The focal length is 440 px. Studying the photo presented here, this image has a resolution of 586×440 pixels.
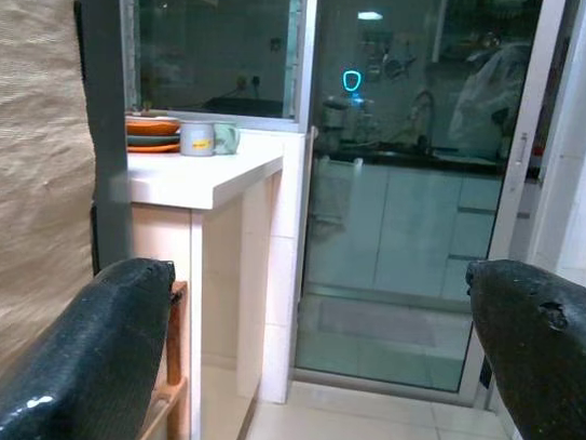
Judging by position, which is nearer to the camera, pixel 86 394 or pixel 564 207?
pixel 86 394

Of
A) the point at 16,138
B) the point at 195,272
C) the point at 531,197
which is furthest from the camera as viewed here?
the point at 531,197

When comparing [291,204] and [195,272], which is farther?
[291,204]

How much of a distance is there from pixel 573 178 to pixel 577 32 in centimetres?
32.9

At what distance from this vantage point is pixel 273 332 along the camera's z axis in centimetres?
117.1

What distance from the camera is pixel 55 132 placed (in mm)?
382

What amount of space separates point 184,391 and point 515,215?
0.918 metres

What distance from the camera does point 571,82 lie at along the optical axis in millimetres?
1018

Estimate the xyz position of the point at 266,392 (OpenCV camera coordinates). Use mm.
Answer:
(-76, 488, 1217)

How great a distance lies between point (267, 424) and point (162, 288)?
1176 mm

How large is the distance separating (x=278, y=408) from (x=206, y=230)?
72.8cm

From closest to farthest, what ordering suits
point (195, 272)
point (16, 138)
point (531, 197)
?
1. point (16, 138)
2. point (195, 272)
3. point (531, 197)

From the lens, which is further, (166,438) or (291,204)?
(291,204)

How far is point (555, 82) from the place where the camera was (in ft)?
3.440

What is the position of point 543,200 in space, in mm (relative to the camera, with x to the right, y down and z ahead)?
(630, -49, 1095)

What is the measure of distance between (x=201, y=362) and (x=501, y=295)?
2.349 feet

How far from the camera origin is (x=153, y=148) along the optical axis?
3.042 feet

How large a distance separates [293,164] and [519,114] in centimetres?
57.6

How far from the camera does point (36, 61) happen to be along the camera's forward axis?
0.356 meters

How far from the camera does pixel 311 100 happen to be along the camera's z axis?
106.8 cm

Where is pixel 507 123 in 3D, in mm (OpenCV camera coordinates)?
(547, -245, 1113)

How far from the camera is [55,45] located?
0.375m

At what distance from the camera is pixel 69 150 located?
15.76 inches
